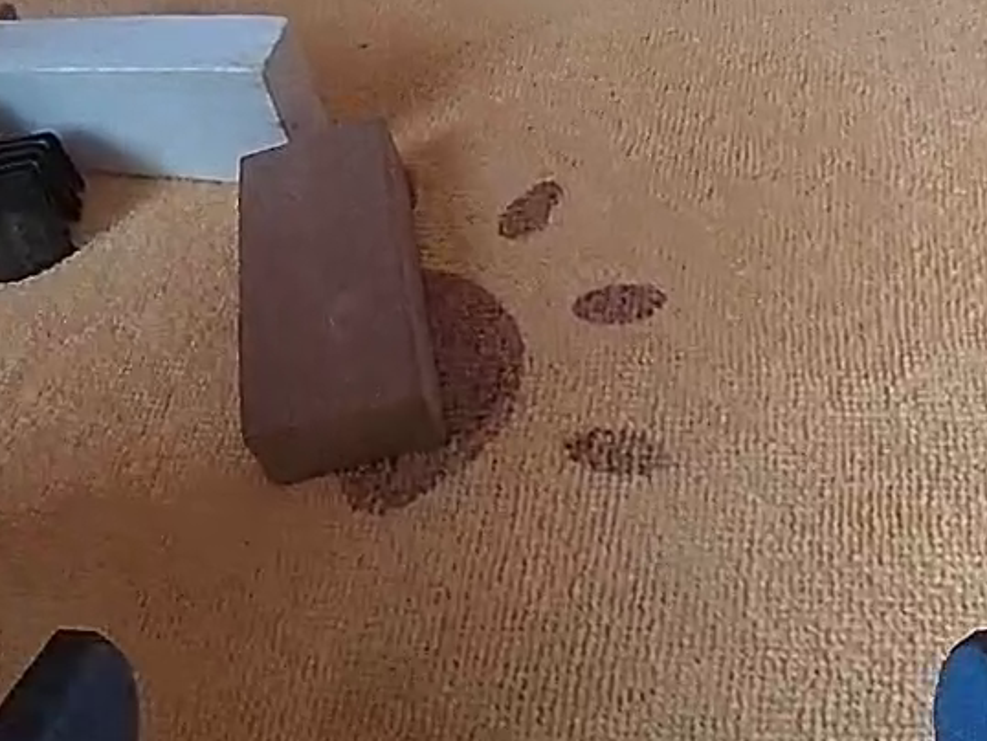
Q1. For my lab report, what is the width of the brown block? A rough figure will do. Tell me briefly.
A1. Close to 0.03 meters.

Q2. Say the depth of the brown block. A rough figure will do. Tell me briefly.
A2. Somewhere near 0.16 meters.

